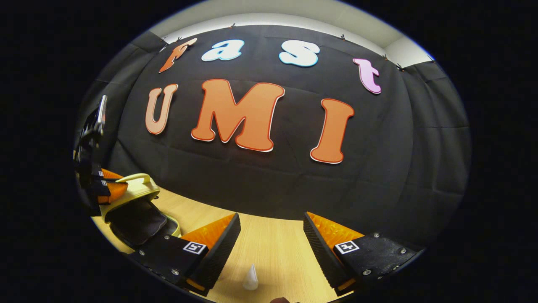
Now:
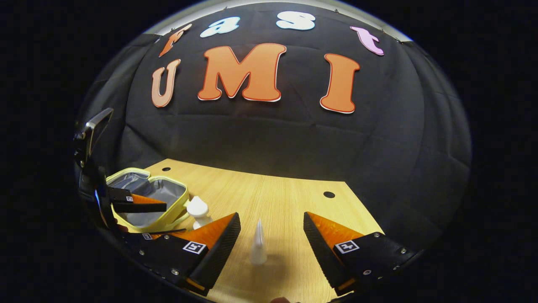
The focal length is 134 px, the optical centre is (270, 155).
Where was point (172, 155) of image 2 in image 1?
[161, 184]
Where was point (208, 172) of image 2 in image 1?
[194, 207]
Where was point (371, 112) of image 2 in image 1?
[360, 157]
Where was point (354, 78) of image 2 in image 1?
[347, 126]
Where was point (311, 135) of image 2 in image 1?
[298, 181]
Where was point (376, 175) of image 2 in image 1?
[360, 214]
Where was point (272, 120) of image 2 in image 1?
[261, 165]
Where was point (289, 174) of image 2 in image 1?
[274, 215]
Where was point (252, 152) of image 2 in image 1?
[238, 194]
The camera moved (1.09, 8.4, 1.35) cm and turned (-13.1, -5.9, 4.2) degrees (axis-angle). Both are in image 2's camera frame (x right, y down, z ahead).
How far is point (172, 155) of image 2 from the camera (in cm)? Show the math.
Match in image 1: (161, 184)
Lens distortion: too large to triangulate
Depth ≈ 65.7 cm
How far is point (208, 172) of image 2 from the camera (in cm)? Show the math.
Match in image 1: (194, 207)
Lens distortion: too large to triangulate
Depth ≈ 62.1 cm
